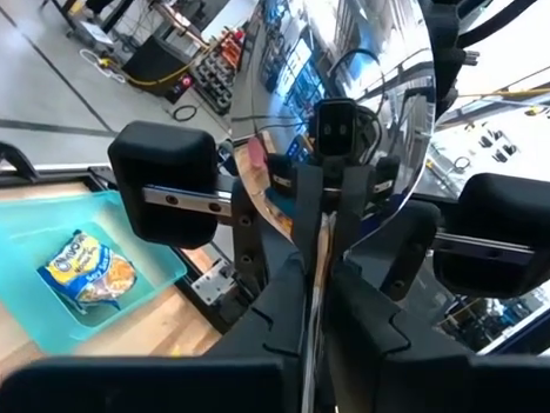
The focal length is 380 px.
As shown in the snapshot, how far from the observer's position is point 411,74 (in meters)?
0.100

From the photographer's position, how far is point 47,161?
7.056 feet

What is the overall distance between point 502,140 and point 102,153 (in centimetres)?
368.5

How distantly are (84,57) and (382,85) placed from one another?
434.8 centimetres

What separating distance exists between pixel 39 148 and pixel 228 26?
9.993ft

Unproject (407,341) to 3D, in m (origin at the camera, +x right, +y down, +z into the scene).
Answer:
(0.022, 0.022, 0.062)

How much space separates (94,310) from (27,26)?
3734mm

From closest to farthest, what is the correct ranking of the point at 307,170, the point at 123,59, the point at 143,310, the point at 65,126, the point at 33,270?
the point at 307,170 < the point at 33,270 < the point at 143,310 < the point at 65,126 < the point at 123,59

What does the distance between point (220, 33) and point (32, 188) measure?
4.396m

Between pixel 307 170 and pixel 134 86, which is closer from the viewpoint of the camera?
pixel 307 170

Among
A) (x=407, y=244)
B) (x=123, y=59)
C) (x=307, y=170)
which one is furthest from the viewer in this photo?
(x=123, y=59)

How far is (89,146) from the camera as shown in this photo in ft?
8.622

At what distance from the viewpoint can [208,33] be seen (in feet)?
14.514

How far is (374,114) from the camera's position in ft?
0.319

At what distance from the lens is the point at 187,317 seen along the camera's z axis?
657 millimetres

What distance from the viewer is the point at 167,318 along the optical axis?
0.614 m

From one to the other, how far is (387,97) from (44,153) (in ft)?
8.214

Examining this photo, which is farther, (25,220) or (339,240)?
(25,220)

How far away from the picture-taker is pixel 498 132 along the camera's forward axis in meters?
3.777

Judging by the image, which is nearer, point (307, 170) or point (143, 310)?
point (307, 170)

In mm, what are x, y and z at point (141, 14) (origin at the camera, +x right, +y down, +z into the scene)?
(-1474, -2120, 4210)

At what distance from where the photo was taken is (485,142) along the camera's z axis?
3.813m

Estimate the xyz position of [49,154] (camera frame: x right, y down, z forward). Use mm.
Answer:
(-1309, -301, 2215)
